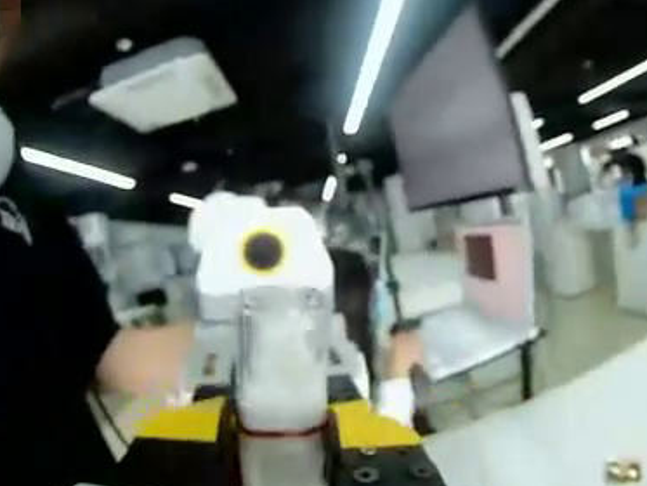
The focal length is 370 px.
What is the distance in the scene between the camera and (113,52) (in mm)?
2211

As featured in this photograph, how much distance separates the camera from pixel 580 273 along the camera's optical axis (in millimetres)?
3022

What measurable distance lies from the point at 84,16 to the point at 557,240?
4.583 meters

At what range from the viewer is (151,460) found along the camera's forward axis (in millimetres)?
66

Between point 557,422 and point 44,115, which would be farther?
point 44,115

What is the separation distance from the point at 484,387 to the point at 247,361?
247.1cm

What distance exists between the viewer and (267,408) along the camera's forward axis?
99 millimetres

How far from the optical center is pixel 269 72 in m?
3.180

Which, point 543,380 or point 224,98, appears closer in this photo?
point 543,380

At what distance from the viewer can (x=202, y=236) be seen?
0.217 meters

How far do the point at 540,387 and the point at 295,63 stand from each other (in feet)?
10.846

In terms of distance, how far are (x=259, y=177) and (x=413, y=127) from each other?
15.145 ft

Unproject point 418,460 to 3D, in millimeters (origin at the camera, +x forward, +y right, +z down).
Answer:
(75, 24, 52)

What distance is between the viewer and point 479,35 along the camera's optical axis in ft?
1.842

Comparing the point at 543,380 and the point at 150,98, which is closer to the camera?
the point at 543,380

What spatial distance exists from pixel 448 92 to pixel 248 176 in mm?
4888

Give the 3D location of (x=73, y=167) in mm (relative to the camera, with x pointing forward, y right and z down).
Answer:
(3635, -2988, -917)

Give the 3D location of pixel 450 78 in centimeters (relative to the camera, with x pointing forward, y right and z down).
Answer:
(71.4, 28.4, -35.2)

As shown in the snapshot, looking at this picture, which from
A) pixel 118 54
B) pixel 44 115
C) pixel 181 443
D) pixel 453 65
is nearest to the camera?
pixel 181 443

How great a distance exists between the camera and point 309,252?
201mm

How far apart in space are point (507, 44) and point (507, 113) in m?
3.555

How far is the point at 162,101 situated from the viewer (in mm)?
2529

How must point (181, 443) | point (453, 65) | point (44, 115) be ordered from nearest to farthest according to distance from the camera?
point (181, 443)
point (453, 65)
point (44, 115)
